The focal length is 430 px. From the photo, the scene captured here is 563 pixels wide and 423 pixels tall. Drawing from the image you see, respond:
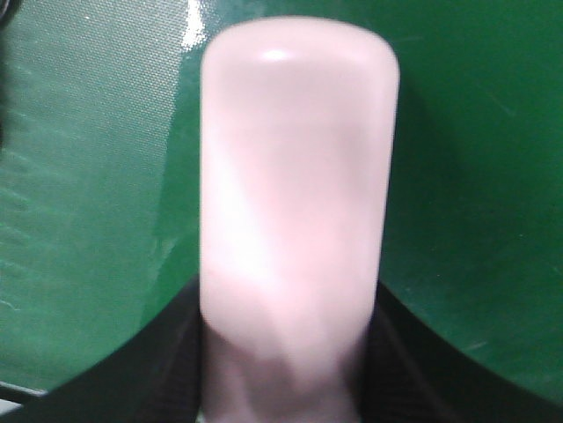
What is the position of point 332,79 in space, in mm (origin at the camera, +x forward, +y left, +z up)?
(83, -10, 22)

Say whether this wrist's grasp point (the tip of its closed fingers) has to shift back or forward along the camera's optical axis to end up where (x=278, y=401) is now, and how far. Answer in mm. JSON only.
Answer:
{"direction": "back", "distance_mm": 20}

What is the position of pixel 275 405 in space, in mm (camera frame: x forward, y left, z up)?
(101, 2, -48)

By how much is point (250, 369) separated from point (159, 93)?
0.13 m

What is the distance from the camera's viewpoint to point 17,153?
0.656 feet

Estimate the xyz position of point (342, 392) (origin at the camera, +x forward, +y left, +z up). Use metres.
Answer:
(0.103, -0.014, -0.046)

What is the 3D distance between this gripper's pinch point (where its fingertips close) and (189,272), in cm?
10.3

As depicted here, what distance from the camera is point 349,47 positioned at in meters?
0.08

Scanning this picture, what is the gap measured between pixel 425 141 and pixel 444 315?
0.09 meters

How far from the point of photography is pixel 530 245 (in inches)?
7.92

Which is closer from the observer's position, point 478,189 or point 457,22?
point 457,22

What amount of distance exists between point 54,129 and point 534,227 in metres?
0.22

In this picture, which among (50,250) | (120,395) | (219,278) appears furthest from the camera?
(50,250)

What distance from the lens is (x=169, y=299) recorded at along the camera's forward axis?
0.22 m

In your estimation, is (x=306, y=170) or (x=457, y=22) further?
(x=457, y=22)

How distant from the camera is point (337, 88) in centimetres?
8.3

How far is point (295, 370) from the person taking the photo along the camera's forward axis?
0.10 m

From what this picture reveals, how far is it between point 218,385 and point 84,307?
0.15 meters

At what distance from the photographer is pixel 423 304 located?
216 mm

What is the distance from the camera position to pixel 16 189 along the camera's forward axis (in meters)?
0.21

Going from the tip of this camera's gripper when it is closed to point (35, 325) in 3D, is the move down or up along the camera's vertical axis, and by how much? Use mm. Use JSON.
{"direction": "down", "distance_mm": 39}

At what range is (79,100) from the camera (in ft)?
0.62

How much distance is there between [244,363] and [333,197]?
0.04 m

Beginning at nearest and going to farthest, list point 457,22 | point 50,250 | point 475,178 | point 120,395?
point 120,395
point 457,22
point 475,178
point 50,250

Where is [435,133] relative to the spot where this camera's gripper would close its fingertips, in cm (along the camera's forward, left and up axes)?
(6.6, -6.5, 5.7)

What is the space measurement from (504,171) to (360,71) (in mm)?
134

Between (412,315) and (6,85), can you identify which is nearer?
(412,315)
